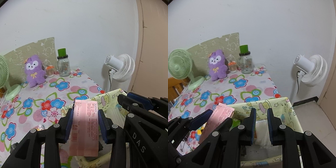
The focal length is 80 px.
Measured from the camera, the purple plush located at (217, 65) is 536 mm away.
The estimated distance from the yellow bin located at (275, 105) to the floral tablecloth located at (240, 86) is 276 mm.
From the lens, the yellow bin located at (275, 105) is about 220 mm away.
Between the surface at (280, 112) and the floral tablecloth located at (240, 86), the object deeper in the scene is the floral tablecloth located at (240, 86).
The nearer to the camera, of the surface at (259, 123) and the white fan located at (312, 70), is the surface at (259, 123).
The surface at (304, 91) has a depth from the camera of 950 mm.
The z-distance from the camera to the surface at (260, 146) is 188 mm.
